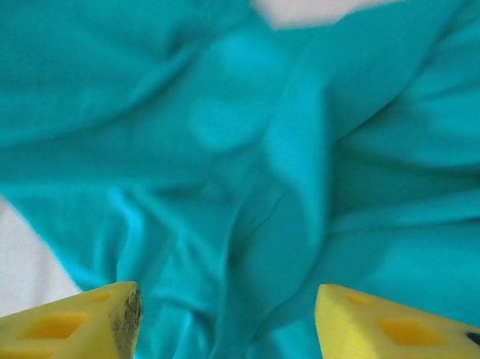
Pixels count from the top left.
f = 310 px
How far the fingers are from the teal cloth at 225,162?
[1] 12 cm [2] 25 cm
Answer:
[1] 12 cm
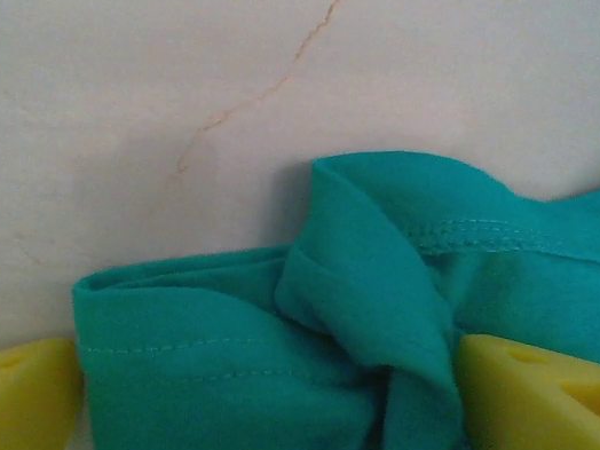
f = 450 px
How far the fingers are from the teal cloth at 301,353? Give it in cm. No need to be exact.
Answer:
1 cm
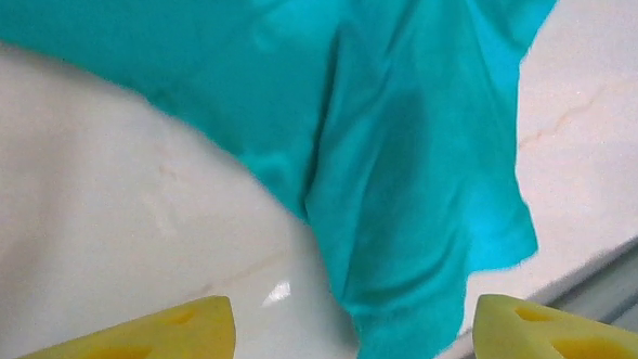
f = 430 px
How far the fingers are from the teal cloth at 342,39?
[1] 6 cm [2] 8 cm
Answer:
[2] 8 cm
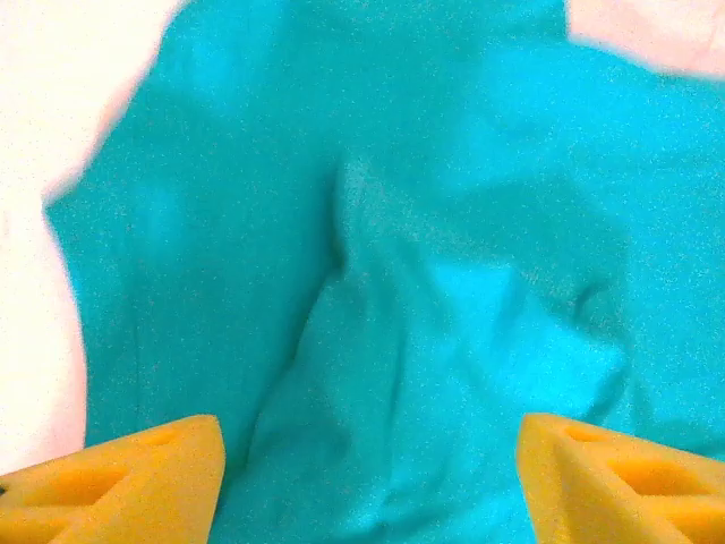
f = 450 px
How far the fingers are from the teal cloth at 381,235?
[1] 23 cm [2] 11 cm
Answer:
[2] 11 cm
